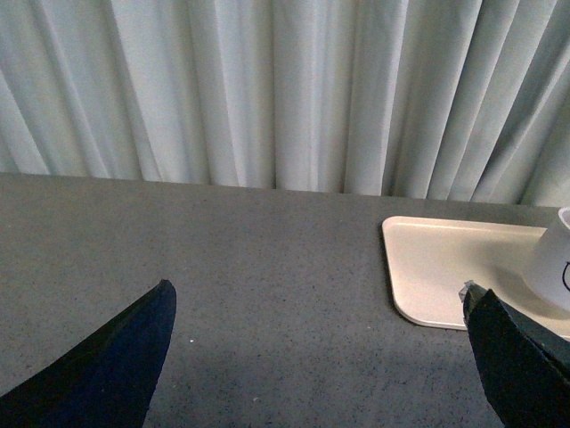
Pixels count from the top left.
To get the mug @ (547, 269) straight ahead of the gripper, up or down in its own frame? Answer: It's down in the gripper's frame.
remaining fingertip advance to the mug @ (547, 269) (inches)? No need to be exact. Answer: Still 9 in.
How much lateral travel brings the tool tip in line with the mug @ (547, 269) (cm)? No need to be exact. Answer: I'd say 27 cm right.
